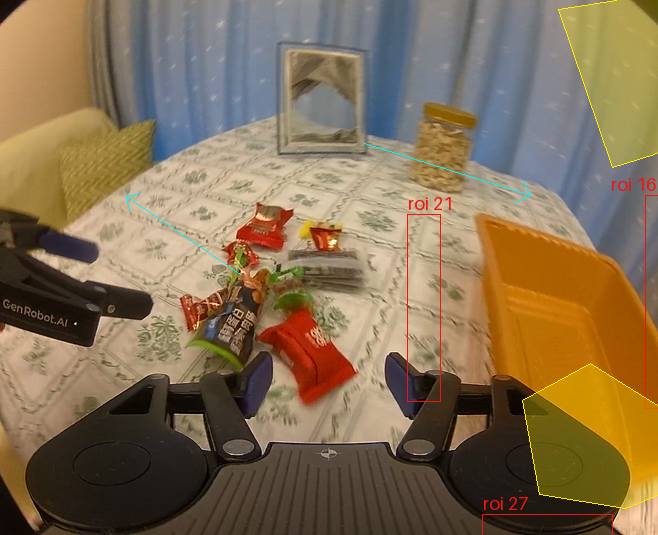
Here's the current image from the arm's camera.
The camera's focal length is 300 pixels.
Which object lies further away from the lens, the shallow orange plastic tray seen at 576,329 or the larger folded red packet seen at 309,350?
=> Farther: the shallow orange plastic tray
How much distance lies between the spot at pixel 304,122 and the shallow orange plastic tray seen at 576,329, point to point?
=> It's about 20.4 inches.
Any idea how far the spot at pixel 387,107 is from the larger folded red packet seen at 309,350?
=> Close to 29.7 inches.
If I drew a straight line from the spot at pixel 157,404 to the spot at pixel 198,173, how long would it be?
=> Roughly 18.9 inches.
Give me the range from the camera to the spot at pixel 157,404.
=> Roughly 2.7 inches from the viewpoint.
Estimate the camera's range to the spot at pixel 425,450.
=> Maybe 2.2 inches.
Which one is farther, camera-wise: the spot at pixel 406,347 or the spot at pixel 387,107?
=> The spot at pixel 387,107 is further away.
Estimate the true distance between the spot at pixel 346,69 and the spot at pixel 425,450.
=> It's about 23.5 inches.
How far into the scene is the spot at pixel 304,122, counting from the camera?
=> Its depth is about 19.4 inches.
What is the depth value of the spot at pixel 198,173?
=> Approximately 18.1 inches.
